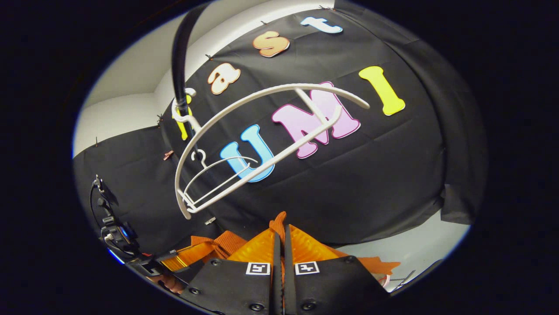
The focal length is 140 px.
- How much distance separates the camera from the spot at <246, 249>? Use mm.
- approx. 84mm
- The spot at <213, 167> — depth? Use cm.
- approx. 88.2cm
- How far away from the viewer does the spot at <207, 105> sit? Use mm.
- approx. 753mm
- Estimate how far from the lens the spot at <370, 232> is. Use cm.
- approx. 75.3cm
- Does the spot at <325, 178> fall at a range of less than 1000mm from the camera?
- yep
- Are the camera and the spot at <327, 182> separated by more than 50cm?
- yep
